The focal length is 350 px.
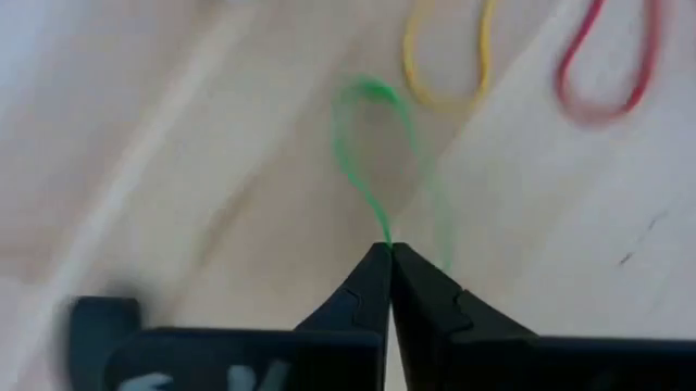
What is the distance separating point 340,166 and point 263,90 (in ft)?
0.130

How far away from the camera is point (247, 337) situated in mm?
35

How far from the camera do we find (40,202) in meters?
0.136

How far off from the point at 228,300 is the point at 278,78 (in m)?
0.085

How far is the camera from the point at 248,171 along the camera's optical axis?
5.12 inches

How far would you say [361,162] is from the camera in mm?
127

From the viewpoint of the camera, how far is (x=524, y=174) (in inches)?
4.89

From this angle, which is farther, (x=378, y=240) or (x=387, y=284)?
(x=378, y=240)

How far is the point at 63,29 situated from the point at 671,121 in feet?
0.728

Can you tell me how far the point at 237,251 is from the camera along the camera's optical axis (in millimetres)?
132

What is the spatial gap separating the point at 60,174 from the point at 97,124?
0.97 inches

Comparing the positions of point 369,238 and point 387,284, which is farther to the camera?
point 369,238

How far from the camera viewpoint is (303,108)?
0.128m

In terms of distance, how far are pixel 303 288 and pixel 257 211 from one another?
34 mm

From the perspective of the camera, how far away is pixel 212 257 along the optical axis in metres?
0.133

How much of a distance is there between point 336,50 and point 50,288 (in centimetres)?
14.4

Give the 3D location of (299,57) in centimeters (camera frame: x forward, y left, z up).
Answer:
(12.7, 1.9, 5.1)

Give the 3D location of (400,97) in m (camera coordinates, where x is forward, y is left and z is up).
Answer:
(0.125, -0.018, 0.036)

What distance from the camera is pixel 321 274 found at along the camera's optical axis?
0.131 m

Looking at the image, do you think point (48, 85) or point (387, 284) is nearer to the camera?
point (387, 284)

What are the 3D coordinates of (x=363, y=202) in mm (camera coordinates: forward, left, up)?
(128, -5, -1)
